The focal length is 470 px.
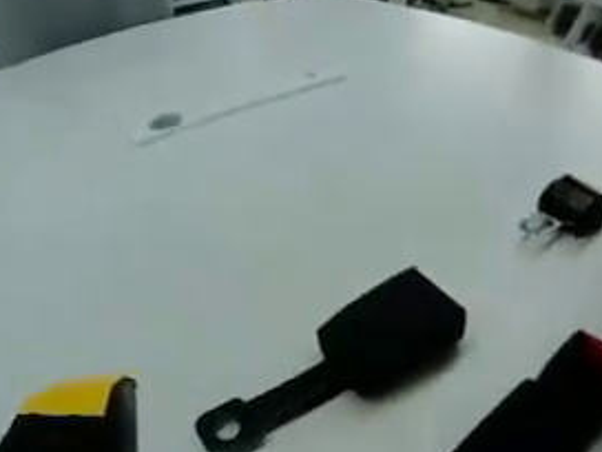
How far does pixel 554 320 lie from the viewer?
27.2 cm

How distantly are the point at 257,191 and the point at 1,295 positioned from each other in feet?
0.799

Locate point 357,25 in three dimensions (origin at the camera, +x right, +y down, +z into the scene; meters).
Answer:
(0.102, -0.388, 0.850)

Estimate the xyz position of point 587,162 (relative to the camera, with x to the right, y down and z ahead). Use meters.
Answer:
(0.293, -0.059, 0.415)

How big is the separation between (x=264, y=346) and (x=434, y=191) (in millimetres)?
209

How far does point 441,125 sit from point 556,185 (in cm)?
17.9

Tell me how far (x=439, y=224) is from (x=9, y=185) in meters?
0.444

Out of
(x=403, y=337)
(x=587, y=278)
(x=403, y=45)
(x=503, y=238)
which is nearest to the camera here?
(x=403, y=337)

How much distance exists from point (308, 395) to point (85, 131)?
446mm

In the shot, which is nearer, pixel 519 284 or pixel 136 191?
pixel 519 284

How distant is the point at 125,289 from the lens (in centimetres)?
32.7

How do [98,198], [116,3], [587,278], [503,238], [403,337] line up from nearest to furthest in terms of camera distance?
1. [403,337]
2. [587,278]
3. [503,238]
4. [98,198]
5. [116,3]

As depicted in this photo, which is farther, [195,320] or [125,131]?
[125,131]

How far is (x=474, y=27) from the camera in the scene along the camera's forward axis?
82.5 centimetres

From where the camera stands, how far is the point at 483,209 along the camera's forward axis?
1.216ft

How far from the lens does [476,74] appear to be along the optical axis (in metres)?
0.616

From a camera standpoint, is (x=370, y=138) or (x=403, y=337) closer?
(x=403, y=337)

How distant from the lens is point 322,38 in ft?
2.555

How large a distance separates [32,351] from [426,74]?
585mm

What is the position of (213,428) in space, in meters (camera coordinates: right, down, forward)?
(-0.050, 0.108, 0.233)

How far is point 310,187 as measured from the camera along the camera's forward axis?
415mm

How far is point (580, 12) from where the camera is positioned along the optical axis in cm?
177.0

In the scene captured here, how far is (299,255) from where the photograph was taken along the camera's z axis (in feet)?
1.133
